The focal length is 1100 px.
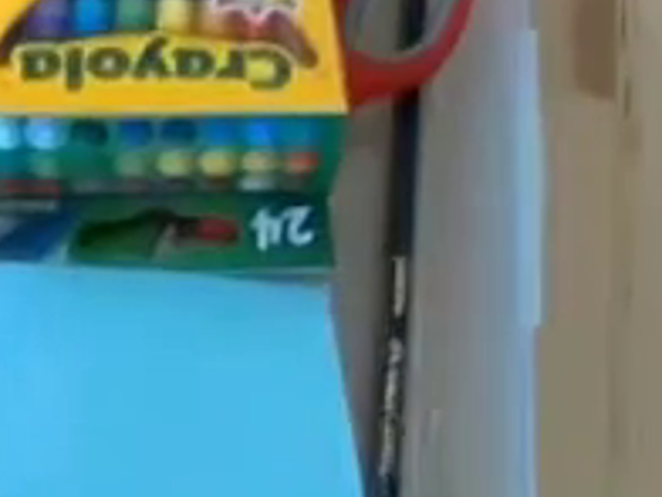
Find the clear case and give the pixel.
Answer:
[474, 275]

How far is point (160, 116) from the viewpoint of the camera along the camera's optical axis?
0.650 feet

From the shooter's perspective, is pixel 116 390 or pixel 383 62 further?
pixel 383 62

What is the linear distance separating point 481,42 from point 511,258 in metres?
0.060

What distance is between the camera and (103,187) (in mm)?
209

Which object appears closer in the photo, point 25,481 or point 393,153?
point 25,481

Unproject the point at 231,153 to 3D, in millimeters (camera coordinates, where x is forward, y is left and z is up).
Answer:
(208, 19, 18)

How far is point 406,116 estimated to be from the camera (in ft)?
0.858

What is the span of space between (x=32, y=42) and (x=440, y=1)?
0.104 m

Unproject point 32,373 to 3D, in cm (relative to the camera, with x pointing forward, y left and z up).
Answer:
(19.2, 5.3, -2.2)

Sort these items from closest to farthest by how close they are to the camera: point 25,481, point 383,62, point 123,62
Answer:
point 25,481 → point 123,62 → point 383,62

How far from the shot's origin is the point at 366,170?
0.257 m

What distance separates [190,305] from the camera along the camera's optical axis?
0.209 m

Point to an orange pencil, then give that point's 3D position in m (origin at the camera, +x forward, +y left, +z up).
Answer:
(390,356), at (0.237, -0.013, -0.024)

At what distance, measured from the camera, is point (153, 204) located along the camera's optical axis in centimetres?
21.5

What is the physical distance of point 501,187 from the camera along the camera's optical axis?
9.00 inches

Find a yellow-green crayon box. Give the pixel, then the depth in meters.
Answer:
(153,5), 0.208 meters

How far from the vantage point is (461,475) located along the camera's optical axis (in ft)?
0.717

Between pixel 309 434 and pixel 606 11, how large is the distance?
0.167 meters

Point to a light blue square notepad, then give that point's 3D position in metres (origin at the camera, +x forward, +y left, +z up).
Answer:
(136,461), at (0.184, 0.033, -0.036)

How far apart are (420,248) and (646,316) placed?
5.9cm
